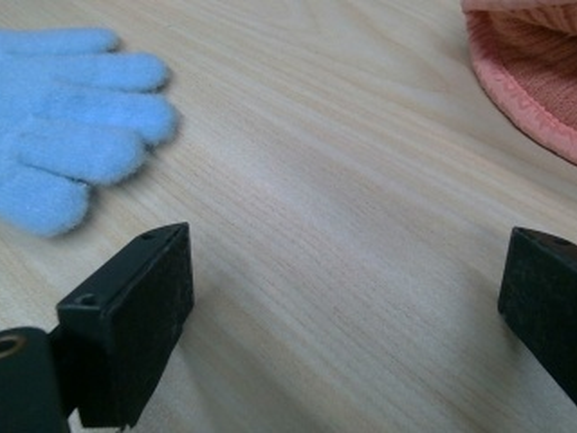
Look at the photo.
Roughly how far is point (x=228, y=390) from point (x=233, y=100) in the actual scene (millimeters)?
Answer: Approximately 95 millimeters
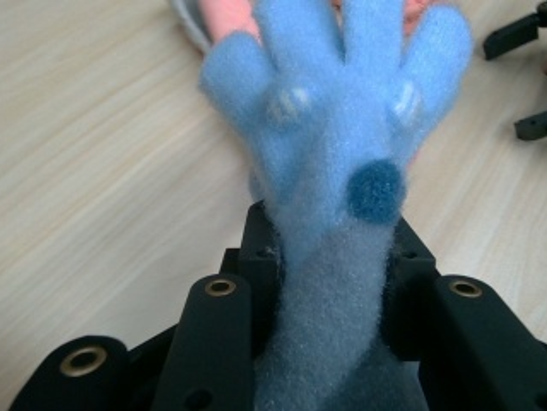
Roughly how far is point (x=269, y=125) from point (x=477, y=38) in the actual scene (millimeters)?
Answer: Approximately 327 millimeters
